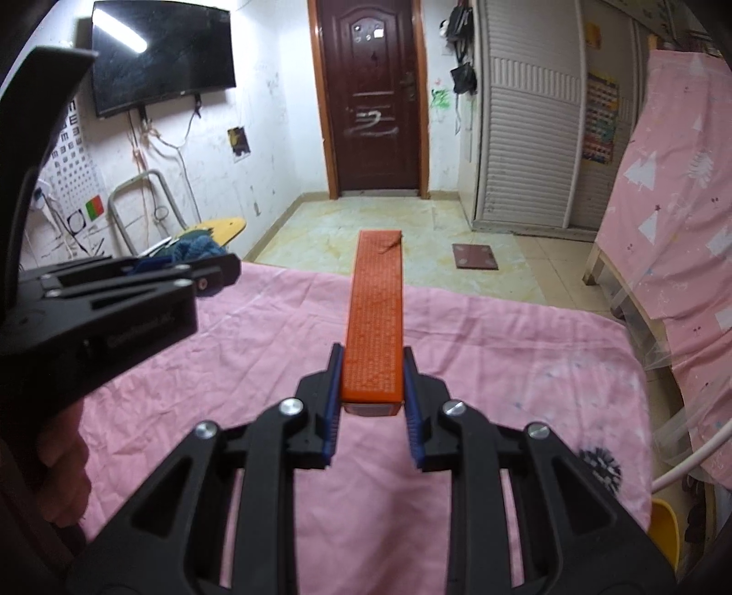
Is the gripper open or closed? The gripper is partly open, with its jaws closed around an object.
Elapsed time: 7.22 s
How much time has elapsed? 7.22 s
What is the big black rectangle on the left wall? A wall-mounted TV
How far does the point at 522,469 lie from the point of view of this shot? approximately 2.3 inches
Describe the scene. A black gripper holds a long orange object above a pink cloth in a small room. A dark red door with a wooden frame is at the back, with a TV on the left wall and a pale wardrobe on the right. More pink fabric with white tree shapes hangs at the right.
